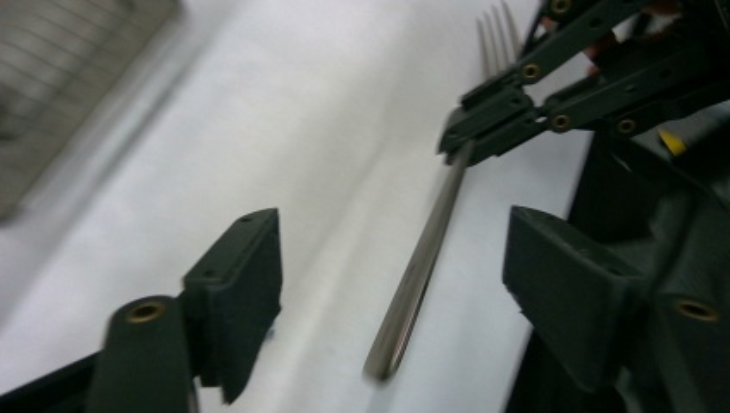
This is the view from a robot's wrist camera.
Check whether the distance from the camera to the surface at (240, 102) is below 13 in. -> Yes.
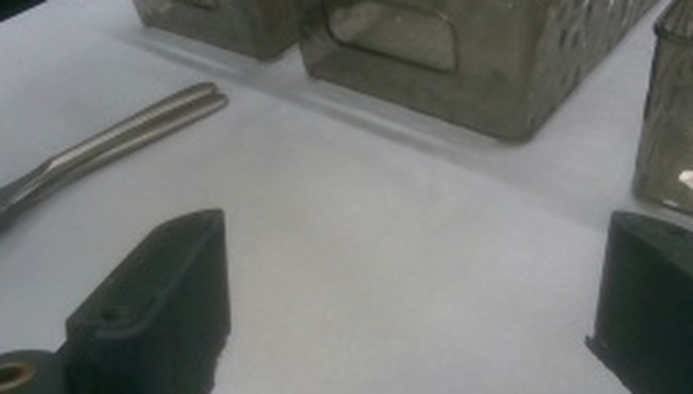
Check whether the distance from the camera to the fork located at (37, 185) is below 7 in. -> No.
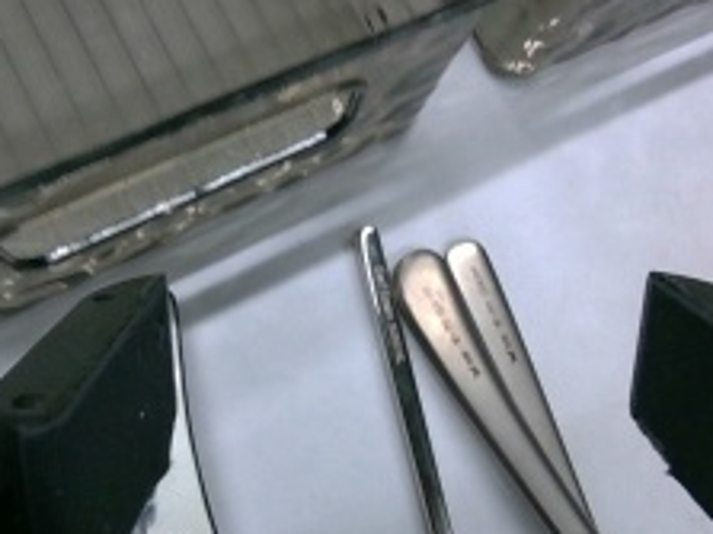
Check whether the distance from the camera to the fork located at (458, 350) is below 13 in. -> Yes.
